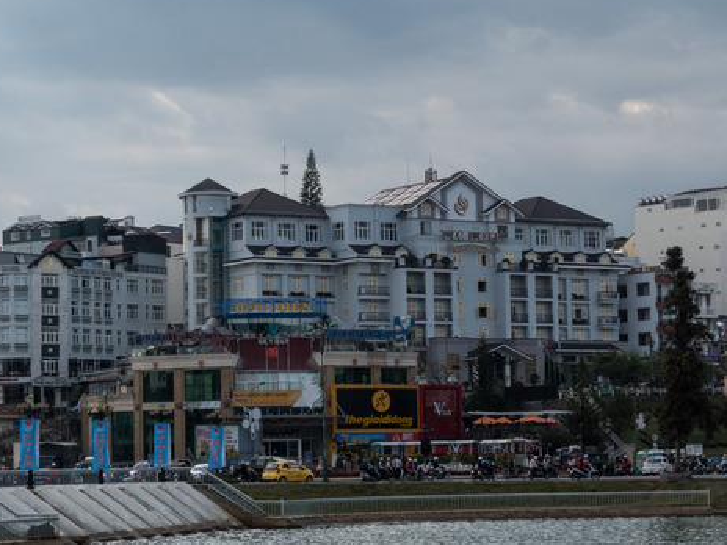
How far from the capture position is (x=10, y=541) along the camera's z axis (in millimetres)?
71975

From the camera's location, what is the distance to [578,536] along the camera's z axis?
79.1m

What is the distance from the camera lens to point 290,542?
78.0 metres

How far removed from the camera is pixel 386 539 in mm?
78329
